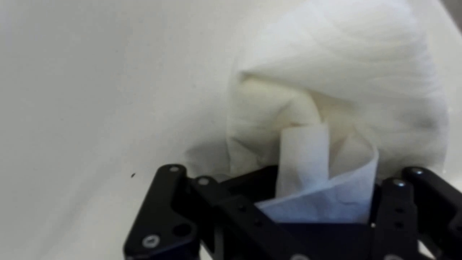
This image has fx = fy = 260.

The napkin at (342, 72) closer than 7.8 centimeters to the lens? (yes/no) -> No
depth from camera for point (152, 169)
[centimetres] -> About 15 centimeters
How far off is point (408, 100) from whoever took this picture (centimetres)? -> About 12 centimeters
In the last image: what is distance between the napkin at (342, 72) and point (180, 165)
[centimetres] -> About 9 centimeters
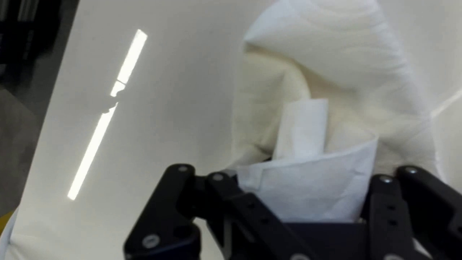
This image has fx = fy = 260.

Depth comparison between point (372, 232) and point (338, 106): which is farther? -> Point (338, 106)
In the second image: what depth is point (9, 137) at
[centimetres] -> About 161 centimeters
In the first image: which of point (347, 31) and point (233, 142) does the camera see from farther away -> Point (233, 142)
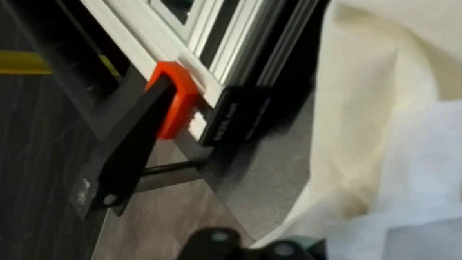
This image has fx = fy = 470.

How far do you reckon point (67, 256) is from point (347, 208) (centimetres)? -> About 277 centimeters
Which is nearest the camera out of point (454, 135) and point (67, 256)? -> Point (454, 135)
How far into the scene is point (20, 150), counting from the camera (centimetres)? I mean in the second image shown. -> About 161 centimeters
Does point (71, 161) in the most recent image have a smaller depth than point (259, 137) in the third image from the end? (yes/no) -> No
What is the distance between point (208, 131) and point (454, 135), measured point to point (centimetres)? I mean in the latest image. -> About 15 centimeters
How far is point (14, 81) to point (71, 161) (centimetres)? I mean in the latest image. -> About 70 centimeters
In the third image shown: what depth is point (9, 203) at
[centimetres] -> About 319 centimeters
